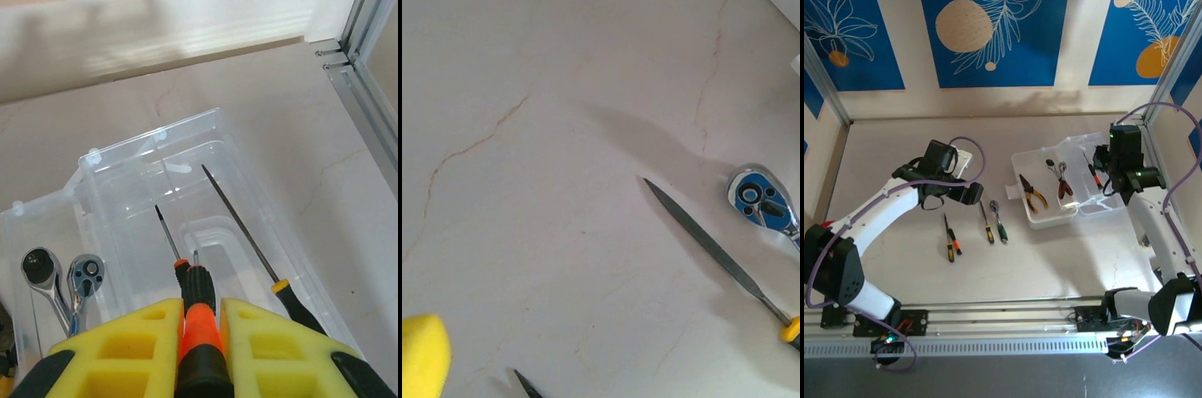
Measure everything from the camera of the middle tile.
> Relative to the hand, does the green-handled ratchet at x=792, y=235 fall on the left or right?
Right!
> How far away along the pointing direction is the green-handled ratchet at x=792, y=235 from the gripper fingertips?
Approx. 12.6 centimeters.
